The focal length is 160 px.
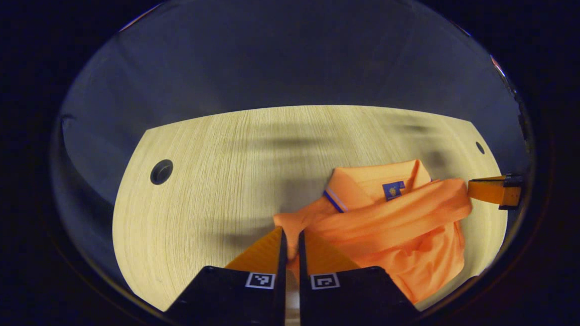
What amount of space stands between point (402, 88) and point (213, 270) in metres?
0.404

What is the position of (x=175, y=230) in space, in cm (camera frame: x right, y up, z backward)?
(-16.2, -10.7, -16.5)

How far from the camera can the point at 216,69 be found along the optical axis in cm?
19.5

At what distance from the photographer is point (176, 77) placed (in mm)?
185

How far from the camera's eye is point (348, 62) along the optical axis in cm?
19.7

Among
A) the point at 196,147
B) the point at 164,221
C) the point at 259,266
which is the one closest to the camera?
the point at 259,266

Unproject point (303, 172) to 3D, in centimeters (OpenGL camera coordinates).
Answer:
(1.8, -1.4, -22.0)

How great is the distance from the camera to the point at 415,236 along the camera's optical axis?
132mm

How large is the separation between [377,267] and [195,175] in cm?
25.8

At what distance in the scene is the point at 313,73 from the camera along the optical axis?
8.76 inches

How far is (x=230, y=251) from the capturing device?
154 millimetres

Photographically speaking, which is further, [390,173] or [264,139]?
[264,139]

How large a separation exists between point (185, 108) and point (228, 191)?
0.226 metres

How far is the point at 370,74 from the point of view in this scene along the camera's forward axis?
0.713 feet

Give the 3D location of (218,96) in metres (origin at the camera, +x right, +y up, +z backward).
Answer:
(-0.134, 0.140, -0.253)

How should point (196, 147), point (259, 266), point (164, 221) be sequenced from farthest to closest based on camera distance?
1. point (196, 147)
2. point (164, 221)
3. point (259, 266)

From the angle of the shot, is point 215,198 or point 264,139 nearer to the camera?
point 215,198

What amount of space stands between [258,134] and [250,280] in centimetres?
24.3

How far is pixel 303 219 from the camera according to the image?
0.168 meters

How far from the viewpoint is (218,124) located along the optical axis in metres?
0.290

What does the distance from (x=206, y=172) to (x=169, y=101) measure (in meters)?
0.197

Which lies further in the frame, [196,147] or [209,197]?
[196,147]

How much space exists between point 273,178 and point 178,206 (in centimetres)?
15.3
